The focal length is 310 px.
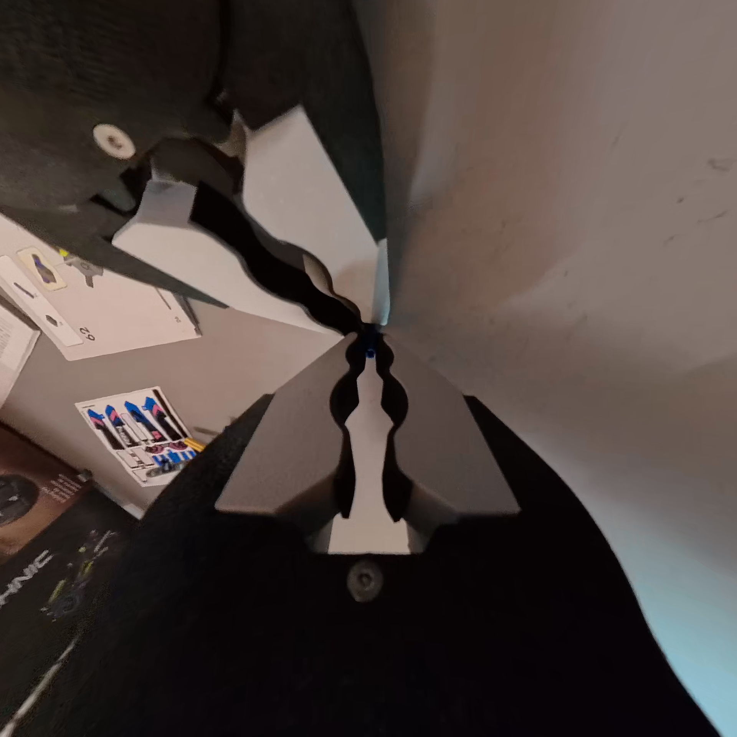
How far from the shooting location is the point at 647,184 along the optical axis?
11.7cm

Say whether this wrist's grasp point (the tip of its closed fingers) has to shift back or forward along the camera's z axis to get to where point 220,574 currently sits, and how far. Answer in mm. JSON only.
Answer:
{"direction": "back", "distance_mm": 101}

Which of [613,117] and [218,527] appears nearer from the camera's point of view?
[218,527]

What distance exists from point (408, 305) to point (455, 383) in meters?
0.051

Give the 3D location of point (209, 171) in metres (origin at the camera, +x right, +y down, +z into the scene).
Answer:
(-0.045, -0.055, 0.087)

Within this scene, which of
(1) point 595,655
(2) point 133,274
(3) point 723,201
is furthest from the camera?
(3) point 723,201

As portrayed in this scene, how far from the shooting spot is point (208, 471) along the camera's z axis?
72mm

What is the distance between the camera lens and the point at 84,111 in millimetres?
53

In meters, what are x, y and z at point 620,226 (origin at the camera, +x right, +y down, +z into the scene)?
(0.102, -0.057, 0.125)

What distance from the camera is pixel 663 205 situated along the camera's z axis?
0.391 feet

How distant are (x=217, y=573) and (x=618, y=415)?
0.192m

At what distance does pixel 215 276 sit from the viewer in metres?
0.099

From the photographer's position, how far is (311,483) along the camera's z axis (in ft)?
0.227

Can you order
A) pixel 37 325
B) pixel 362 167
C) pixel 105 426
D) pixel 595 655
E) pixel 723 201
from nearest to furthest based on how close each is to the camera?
1. pixel 595 655
2. pixel 362 167
3. pixel 723 201
4. pixel 37 325
5. pixel 105 426

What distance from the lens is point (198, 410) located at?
208mm

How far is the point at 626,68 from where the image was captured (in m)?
0.104

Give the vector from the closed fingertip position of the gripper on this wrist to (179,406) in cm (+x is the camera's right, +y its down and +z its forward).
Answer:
(-12.8, 4.0, 5.7)

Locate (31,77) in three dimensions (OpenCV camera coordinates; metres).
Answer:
(-0.053, -0.046, 0.048)

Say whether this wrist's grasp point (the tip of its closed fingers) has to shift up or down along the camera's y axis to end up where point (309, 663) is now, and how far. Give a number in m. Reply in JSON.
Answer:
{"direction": "down", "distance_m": 0.054}

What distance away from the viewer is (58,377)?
0.214m

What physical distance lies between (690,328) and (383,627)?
0.178 metres

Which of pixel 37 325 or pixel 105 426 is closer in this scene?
pixel 37 325

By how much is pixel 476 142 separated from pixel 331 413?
118 millimetres

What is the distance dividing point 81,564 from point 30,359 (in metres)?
0.156

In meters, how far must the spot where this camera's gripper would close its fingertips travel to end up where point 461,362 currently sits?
0.051

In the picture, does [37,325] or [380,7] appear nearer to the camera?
[380,7]

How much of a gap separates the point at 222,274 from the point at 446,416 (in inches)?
3.21
